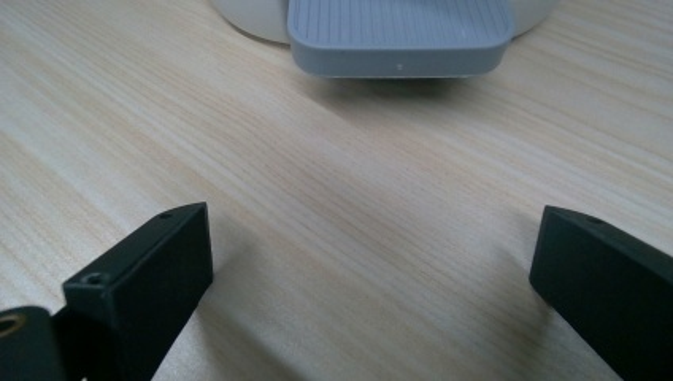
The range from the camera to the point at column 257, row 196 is 4.4 in.
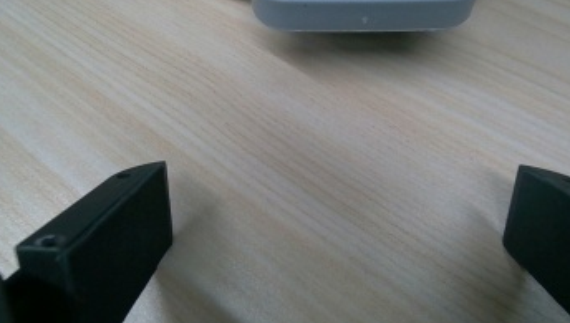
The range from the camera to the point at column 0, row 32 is 5.4 in.
